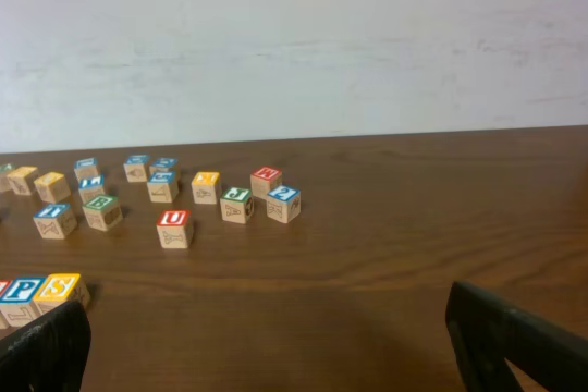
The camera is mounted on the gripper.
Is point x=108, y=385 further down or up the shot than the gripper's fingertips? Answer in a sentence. In the shot, point x=108, y=385 appears further down.
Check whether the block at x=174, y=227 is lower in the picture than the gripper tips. No.
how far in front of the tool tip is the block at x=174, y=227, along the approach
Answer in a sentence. Looking down the gripper's axis, the fingertips are behind the block at x=174, y=227 by 25.0 centimetres.
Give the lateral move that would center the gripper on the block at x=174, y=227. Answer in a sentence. Seen from the wrist camera, the block at x=174, y=227 is offset from the fingertips by 8.8 centimetres to the left.
